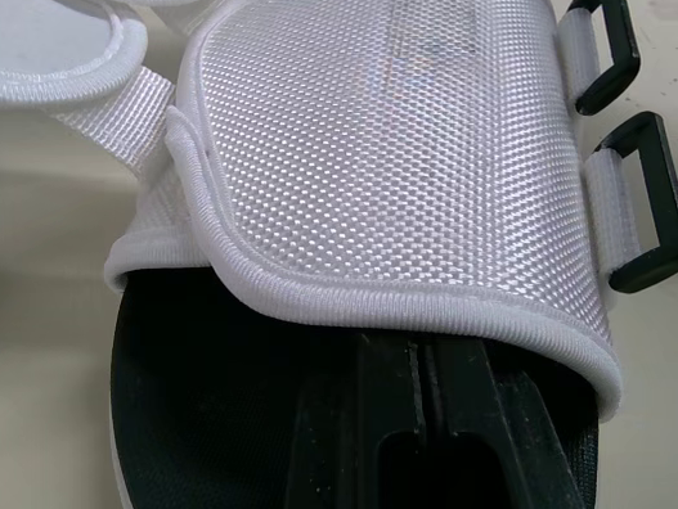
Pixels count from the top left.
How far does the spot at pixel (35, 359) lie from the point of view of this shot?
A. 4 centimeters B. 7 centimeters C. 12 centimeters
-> C. 12 centimeters
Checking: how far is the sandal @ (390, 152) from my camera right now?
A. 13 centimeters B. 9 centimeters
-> B. 9 centimeters
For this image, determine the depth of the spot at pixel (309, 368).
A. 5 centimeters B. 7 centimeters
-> B. 7 centimeters
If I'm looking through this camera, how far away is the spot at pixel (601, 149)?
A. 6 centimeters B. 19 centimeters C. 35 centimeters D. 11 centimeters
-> D. 11 centimeters
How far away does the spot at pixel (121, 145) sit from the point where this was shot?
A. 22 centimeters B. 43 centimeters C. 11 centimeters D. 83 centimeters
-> C. 11 centimeters
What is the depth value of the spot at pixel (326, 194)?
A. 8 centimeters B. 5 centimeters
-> A. 8 centimeters
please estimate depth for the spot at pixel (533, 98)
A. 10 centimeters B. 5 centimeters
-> A. 10 centimeters
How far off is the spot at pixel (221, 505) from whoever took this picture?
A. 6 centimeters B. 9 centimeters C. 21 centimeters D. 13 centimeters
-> B. 9 centimeters
